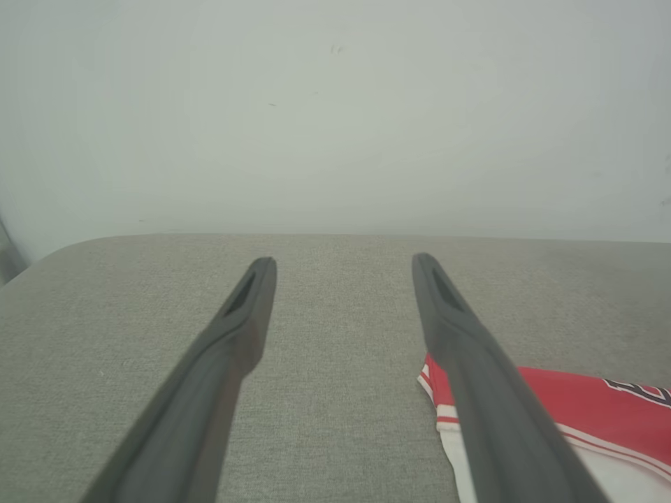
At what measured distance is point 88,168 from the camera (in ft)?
2.177

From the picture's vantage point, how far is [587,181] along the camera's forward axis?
66.5 cm

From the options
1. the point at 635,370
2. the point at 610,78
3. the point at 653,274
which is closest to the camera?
the point at 635,370

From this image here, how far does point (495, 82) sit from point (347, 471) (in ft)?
2.049

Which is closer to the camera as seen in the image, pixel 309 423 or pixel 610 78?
pixel 309 423

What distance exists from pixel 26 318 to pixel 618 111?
944 millimetres

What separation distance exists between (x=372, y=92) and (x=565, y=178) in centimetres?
43.4

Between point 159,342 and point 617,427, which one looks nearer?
point 617,427

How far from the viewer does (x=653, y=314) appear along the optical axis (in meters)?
0.361

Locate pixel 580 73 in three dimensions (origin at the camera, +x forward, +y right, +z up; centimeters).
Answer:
(56.2, 43.8, 31.9)

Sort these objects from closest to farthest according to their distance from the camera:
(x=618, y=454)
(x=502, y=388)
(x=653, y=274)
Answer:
(x=502, y=388) < (x=618, y=454) < (x=653, y=274)

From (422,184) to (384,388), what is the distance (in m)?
0.477

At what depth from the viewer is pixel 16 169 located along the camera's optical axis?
2.192 ft

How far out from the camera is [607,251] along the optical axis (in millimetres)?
493

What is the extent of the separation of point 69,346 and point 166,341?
8.7cm

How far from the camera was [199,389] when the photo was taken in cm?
6.5

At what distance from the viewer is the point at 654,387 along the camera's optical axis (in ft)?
0.908

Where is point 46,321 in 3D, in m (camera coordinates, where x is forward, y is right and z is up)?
(0.355, -0.287, -0.070)

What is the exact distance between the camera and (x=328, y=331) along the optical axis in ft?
1.102

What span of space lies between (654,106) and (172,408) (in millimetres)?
883

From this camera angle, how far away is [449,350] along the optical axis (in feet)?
0.251

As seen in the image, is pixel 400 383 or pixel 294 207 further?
pixel 294 207

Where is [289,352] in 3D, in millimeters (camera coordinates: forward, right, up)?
(315, -41, -90)
